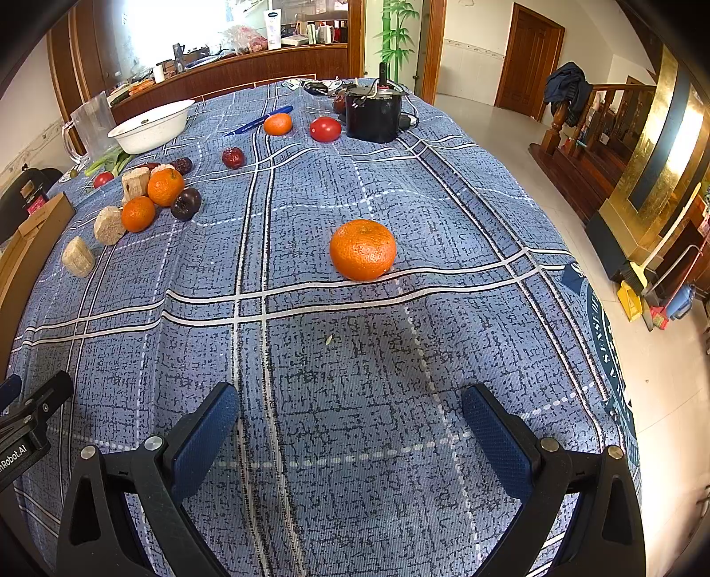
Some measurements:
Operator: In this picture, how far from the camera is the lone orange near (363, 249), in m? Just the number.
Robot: 0.128
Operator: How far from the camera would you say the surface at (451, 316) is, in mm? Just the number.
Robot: 127
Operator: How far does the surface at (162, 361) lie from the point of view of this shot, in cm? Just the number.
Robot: 11.7
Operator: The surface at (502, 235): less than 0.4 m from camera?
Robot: Yes.
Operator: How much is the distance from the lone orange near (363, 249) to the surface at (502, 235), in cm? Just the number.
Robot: 9.6
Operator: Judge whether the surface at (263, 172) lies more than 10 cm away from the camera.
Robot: Yes.
